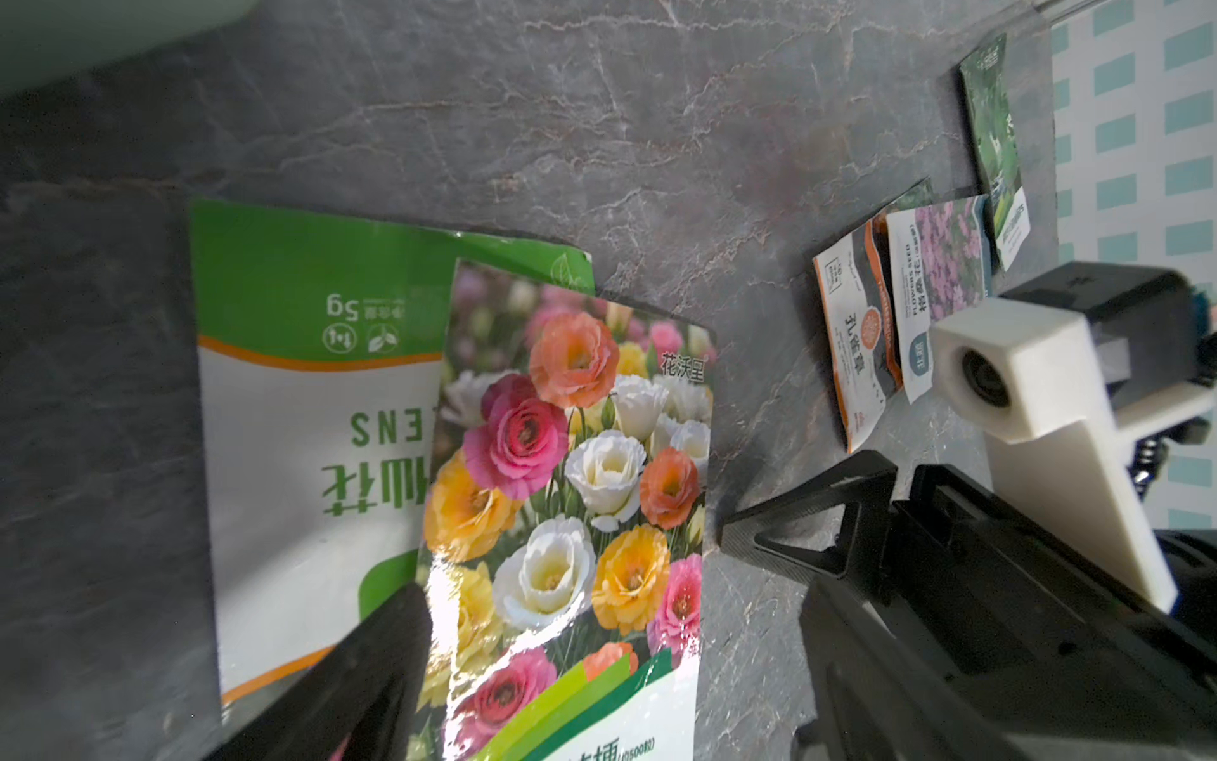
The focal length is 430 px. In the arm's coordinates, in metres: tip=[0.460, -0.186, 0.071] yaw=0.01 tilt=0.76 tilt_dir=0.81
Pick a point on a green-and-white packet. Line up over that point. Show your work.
Green-and-white packet: at (296, 409)
Spot straight below the gripper: (533, 546)
Error right in the picture ≈ -0.061 m
Error up in the picture ≈ 0.042 m
Picture right, in the arm's axes = (cos(yaw), sin(yaw)) = (cos(0.01), sin(0.01)) = (1.000, 0.010)
Picture up, in the arm's axes = (-sin(yaw), cos(yaw)) = (-0.010, 1.000)
Move = error right * picture right + error up * picture up = -0.061 * (1.000, 0.010) + 0.042 * (-0.010, 1.000) = (-0.061, 0.041) m
New position = tip + move = (0.460, -0.186) + (-0.061, 0.041) = (0.399, -0.145) m
Length of the move = sqrt((-0.061)^2 + 0.041^2) = 0.073 m
Lined up before the move (within 0.02 m)? 0.073 >= 0.02, so no
